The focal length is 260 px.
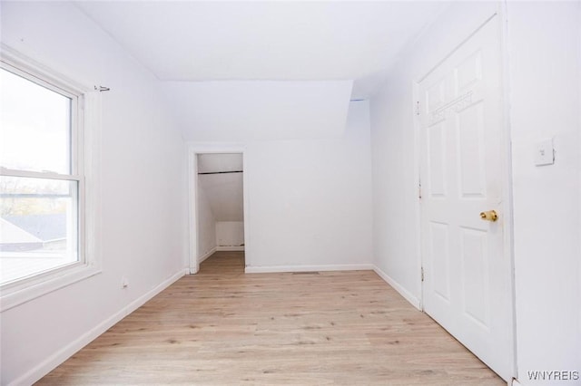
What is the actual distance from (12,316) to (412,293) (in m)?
2.91

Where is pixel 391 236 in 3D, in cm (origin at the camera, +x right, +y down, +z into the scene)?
(120, 52, 304)

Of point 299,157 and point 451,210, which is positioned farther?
point 299,157

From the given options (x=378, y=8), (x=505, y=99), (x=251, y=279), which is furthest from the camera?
(x=251, y=279)

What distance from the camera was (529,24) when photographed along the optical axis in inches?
48.8

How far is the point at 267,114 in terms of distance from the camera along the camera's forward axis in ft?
11.2

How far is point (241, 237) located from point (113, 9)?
167 inches

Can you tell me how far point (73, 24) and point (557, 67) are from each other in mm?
2850

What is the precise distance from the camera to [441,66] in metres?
1.97

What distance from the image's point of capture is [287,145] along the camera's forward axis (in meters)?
3.79

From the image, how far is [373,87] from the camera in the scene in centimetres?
326

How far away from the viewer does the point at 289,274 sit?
361 cm

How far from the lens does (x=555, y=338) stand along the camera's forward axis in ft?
3.79

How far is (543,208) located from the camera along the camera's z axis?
3.91 feet

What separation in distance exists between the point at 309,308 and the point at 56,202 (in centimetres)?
218

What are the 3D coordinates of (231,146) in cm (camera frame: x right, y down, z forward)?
(-87, -69, 378)

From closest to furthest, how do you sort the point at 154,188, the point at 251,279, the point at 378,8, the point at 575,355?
the point at 575,355
the point at 378,8
the point at 154,188
the point at 251,279

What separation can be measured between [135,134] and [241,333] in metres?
2.09

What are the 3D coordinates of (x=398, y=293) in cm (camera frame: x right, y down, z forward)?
(117, 108, 277)

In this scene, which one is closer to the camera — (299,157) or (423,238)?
(423,238)

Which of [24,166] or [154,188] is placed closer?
[24,166]

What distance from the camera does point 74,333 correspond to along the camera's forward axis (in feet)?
5.75

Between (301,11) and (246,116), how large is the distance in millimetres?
1753
